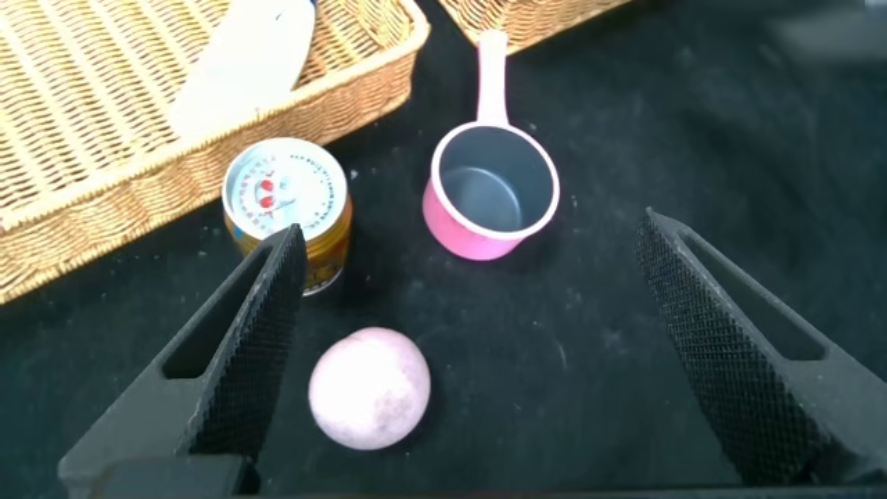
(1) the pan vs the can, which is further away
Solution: The pan.
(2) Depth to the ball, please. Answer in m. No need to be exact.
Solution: Approx. 0.24 meters.
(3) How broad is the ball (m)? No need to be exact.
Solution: Approx. 0.07 meters.
